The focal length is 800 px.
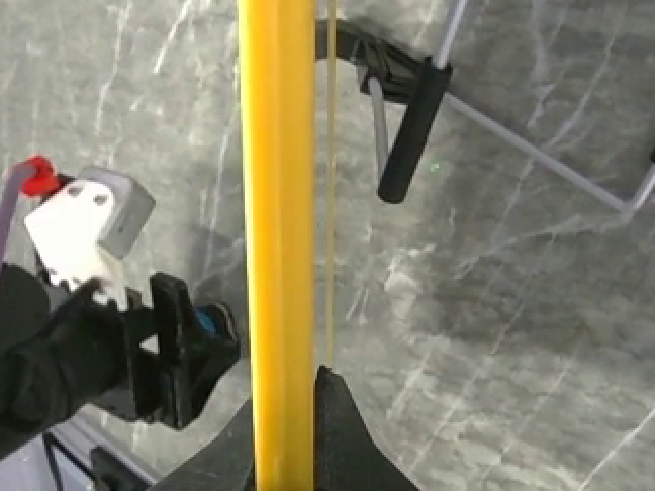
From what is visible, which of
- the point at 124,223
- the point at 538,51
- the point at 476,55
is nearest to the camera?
the point at 538,51

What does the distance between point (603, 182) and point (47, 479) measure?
0.80 metres

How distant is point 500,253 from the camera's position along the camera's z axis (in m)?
0.38

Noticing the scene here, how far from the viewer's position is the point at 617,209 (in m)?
0.33

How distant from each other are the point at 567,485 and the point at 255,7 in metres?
0.36

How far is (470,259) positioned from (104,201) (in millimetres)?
192

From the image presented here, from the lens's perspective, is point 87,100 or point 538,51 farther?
point 87,100

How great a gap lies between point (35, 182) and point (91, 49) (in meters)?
0.19

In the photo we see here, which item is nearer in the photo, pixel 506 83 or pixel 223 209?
pixel 506 83

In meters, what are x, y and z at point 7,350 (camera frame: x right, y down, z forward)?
(-0.140, 0.046, 0.345)

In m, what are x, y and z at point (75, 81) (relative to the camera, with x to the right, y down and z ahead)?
(-0.192, -0.124, 0.612)

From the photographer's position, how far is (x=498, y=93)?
353mm

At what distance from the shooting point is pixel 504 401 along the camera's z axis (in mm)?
398

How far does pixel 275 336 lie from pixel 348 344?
0.39 metres

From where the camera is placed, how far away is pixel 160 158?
55.9cm

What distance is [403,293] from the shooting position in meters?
0.43

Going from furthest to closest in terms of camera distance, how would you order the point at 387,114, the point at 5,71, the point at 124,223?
1. the point at 5,71
2. the point at 124,223
3. the point at 387,114

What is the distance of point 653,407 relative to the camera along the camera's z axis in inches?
13.36

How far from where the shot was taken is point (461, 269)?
1.296 ft

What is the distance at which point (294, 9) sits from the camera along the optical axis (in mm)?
71

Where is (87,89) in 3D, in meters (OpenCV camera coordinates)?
(-0.180, -0.116, 0.604)

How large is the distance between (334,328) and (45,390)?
0.550 ft

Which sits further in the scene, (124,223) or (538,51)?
(124,223)
